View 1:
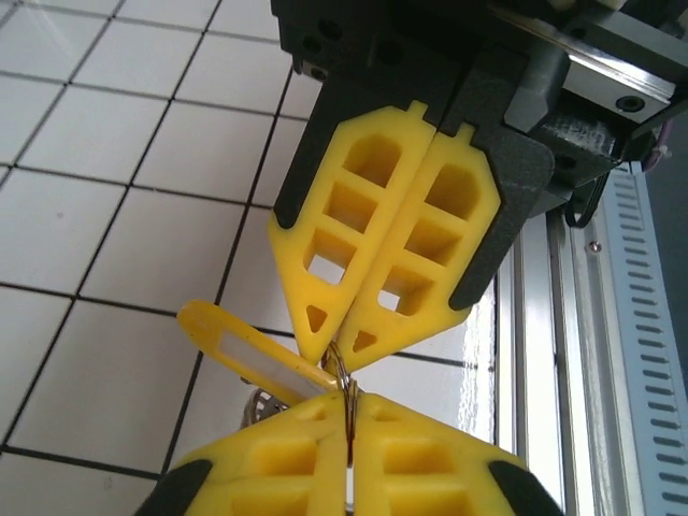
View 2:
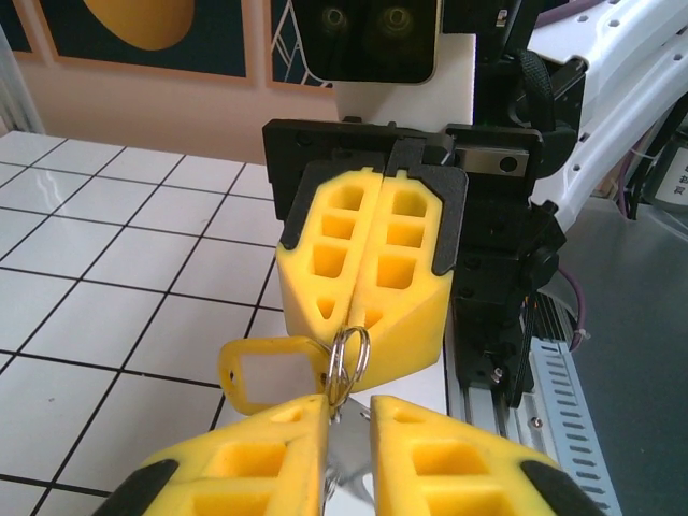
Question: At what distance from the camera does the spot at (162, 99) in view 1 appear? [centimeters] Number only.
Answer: 38.9

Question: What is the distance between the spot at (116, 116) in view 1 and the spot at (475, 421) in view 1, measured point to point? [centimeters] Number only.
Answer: 38.5

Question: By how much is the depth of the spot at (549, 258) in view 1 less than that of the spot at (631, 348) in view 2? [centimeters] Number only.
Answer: 11.7

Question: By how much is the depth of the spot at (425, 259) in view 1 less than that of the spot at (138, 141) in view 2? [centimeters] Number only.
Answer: 64.5

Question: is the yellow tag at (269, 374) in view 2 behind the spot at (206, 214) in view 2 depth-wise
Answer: no

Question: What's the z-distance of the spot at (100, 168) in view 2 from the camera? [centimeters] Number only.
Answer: 63.3

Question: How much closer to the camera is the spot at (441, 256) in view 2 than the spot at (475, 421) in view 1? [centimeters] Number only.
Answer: 15.9

